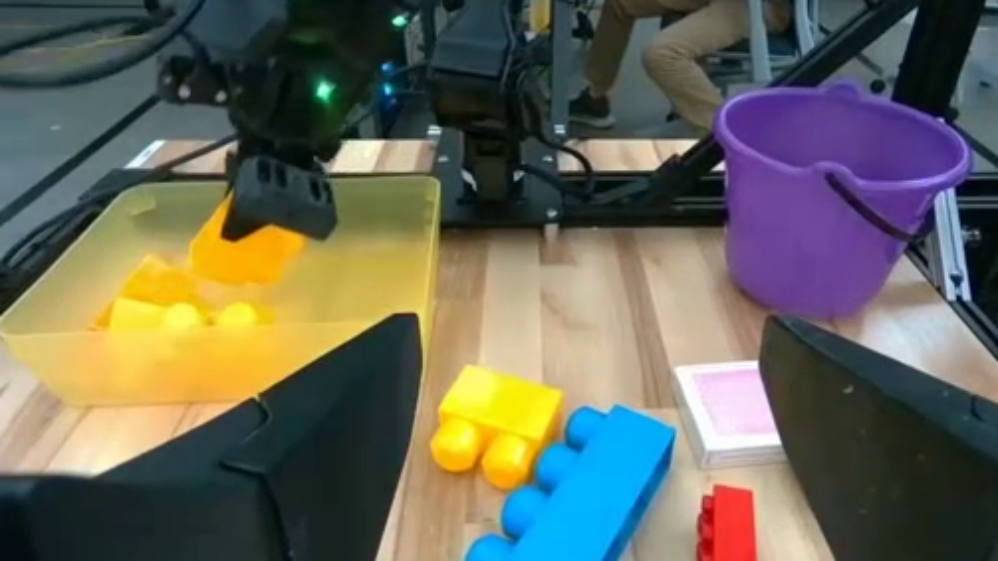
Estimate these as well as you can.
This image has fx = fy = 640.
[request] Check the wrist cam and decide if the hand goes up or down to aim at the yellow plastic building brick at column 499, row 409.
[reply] down
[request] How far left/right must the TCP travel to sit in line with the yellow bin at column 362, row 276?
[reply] left: 156 mm
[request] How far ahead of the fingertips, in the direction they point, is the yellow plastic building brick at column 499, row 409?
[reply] approximately 215 mm
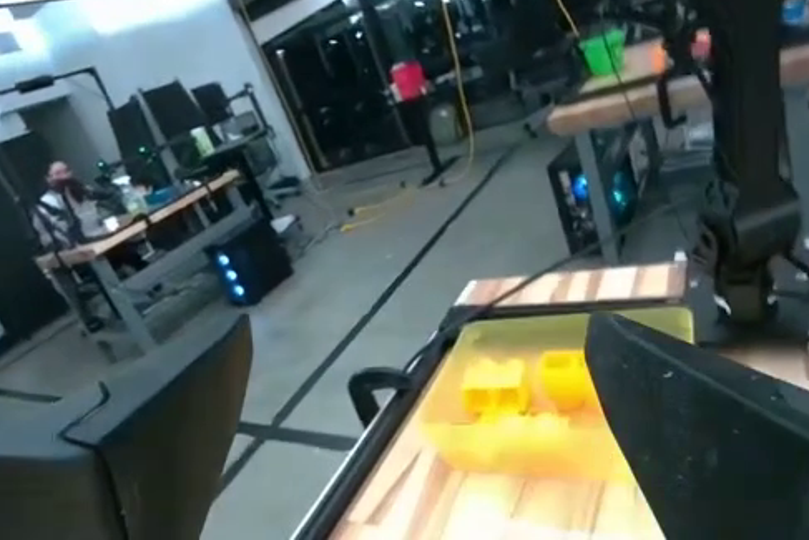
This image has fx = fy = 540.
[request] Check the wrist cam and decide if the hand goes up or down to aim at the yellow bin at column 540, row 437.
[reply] down
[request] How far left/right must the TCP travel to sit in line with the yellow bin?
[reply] right: 137 mm
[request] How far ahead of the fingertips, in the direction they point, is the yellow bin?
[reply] approximately 297 mm
